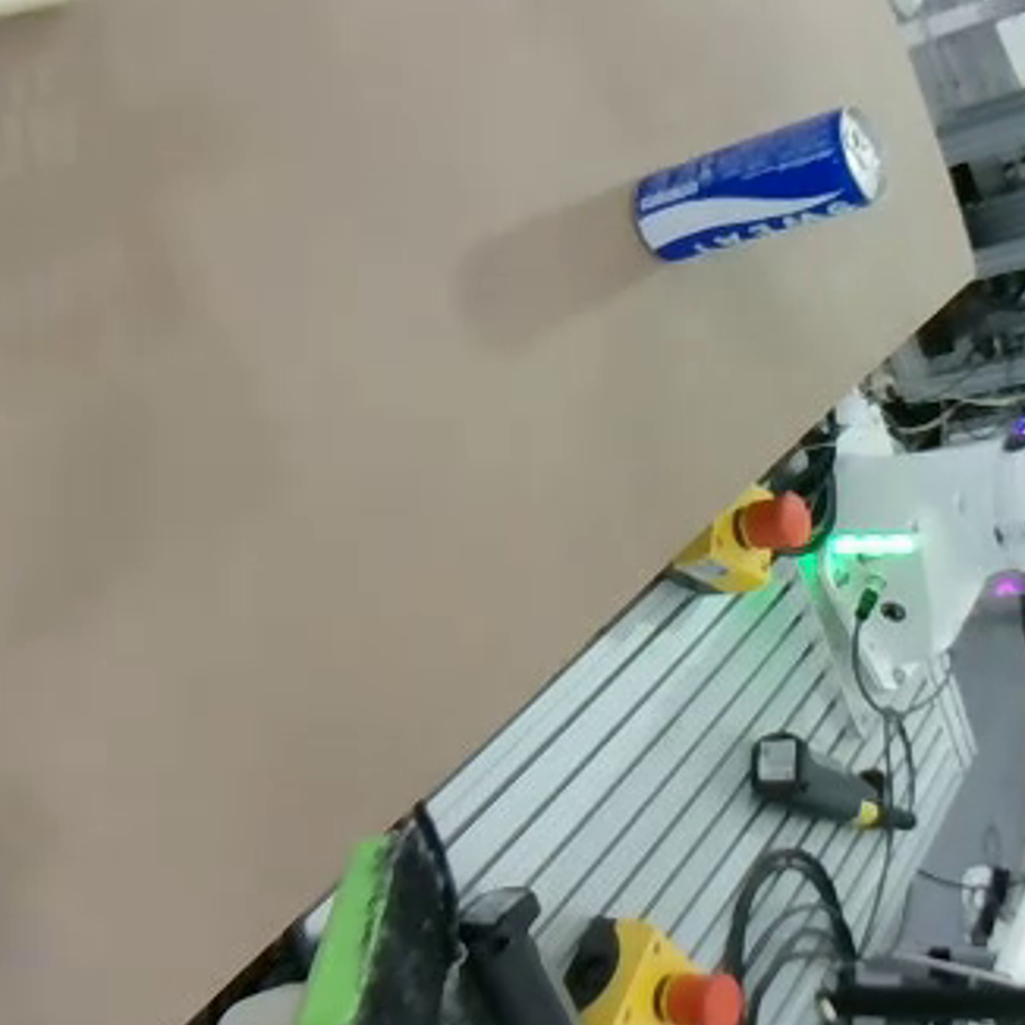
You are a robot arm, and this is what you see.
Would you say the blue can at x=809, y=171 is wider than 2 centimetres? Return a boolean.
True
